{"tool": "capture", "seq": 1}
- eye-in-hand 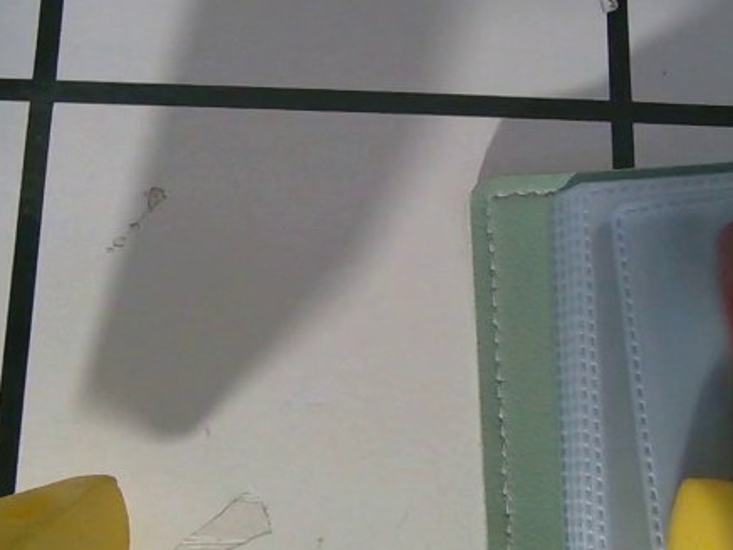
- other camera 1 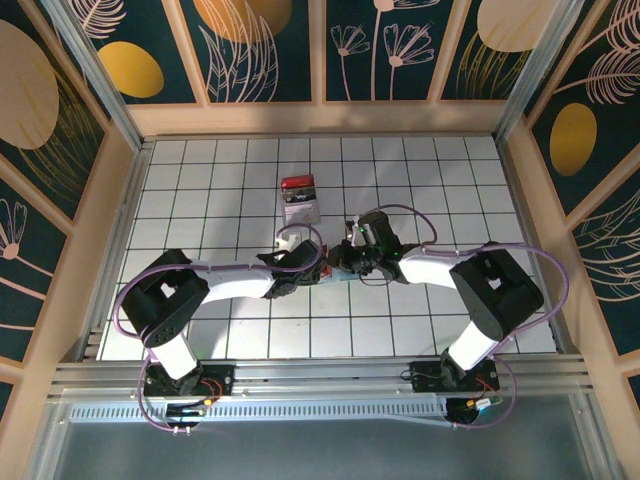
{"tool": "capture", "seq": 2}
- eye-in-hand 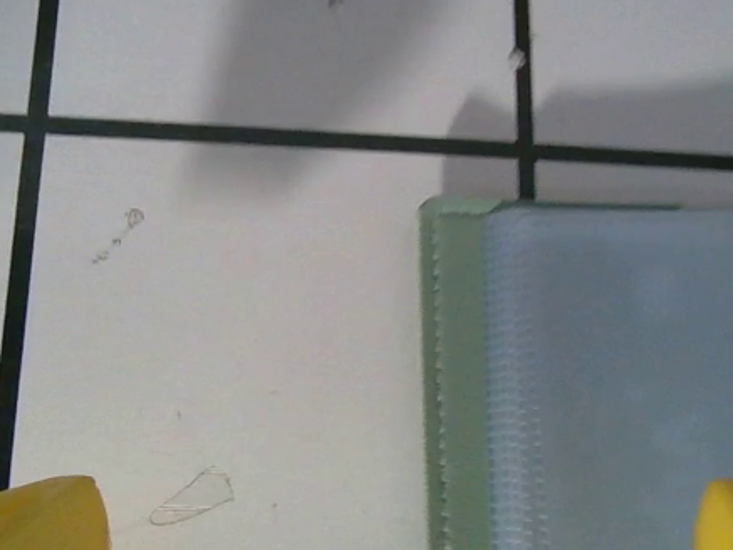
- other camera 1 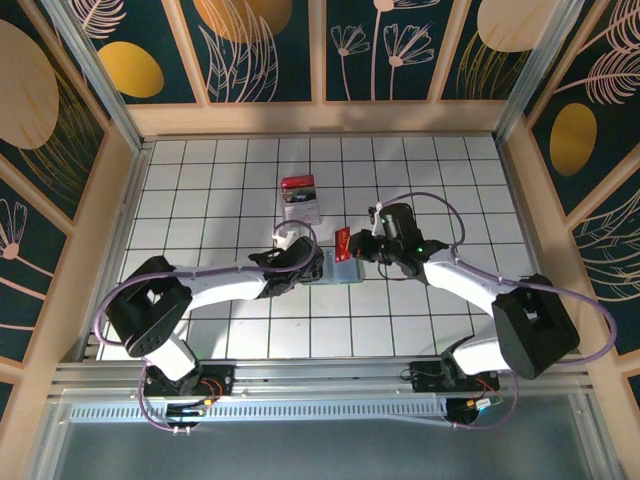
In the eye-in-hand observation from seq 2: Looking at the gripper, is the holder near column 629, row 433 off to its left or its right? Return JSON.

{"estimate": "right"}

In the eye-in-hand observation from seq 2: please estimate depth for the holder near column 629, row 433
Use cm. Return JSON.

{"estimate_cm": 12.3}

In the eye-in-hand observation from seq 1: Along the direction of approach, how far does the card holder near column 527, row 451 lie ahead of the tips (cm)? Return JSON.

{"estimate_cm": 1.4}

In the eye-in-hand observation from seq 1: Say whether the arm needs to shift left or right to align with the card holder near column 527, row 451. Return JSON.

{"estimate": "right"}

